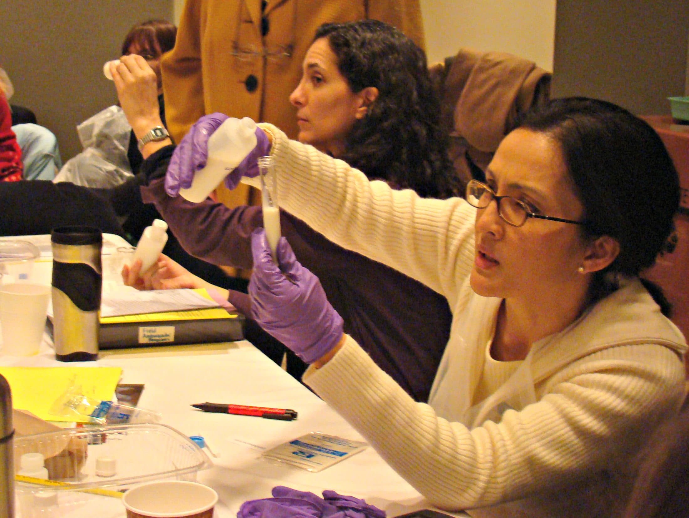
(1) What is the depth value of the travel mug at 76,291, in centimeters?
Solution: 144.5 centimeters
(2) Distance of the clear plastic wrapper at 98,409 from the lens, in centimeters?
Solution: 128.7 centimeters
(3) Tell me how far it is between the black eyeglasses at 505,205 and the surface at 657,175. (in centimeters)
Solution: 18.3 centimeters
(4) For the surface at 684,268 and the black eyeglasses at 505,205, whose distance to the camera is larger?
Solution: The surface at 684,268
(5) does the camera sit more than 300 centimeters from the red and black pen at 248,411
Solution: No
